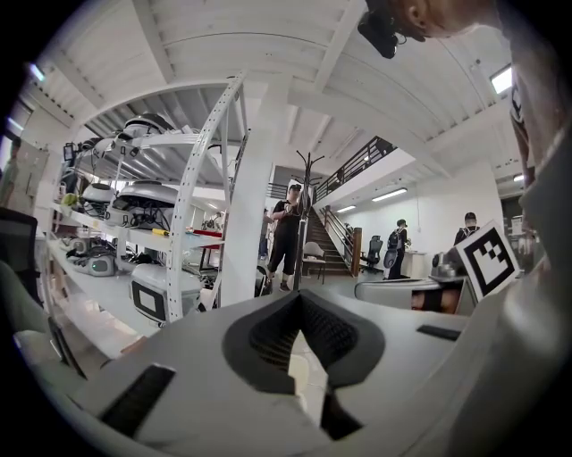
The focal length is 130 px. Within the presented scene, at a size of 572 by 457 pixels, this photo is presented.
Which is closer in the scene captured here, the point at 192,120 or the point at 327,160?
the point at 192,120

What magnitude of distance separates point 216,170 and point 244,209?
11.13 inches

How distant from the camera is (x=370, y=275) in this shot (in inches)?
116.72

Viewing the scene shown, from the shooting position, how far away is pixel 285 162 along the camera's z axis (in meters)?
6.274

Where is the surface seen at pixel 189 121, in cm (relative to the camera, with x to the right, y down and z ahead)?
(-73.1, -74.4, 67.6)

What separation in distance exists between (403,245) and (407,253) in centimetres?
22.6

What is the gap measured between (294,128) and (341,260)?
202.98 inches

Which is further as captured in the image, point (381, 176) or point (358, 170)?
point (358, 170)

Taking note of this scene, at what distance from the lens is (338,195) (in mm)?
4202

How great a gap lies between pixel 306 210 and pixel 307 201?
0.088m

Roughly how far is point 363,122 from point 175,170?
1895 mm

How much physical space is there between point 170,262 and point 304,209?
1.029m

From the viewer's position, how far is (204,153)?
16.07 inches

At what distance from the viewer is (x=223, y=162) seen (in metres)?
0.659

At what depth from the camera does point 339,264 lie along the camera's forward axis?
3108 mm

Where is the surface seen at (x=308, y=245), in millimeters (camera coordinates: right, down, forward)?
(316, 391, 2588)

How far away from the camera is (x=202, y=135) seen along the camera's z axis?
0.391 metres

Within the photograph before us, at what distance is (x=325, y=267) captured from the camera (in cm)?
297.6

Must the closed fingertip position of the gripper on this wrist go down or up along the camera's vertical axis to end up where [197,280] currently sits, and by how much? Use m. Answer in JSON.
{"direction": "down", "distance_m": 0.254}

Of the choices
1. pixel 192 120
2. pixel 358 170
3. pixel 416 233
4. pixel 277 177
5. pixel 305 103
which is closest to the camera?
pixel 192 120

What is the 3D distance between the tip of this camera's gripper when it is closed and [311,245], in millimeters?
2542

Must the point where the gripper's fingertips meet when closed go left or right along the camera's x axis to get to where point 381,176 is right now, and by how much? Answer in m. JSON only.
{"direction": "right", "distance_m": 1.926}

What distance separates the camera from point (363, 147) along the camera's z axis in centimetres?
320.8

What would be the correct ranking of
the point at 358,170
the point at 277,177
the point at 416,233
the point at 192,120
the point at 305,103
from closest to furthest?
the point at 192,120 < the point at 305,103 < the point at 416,233 < the point at 358,170 < the point at 277,177

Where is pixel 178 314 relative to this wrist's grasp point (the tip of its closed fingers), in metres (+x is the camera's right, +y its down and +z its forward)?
(-0.405, 0.256, 0.223)

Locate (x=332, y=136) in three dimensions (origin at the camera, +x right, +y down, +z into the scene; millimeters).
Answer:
(1654, -3703, 4823)
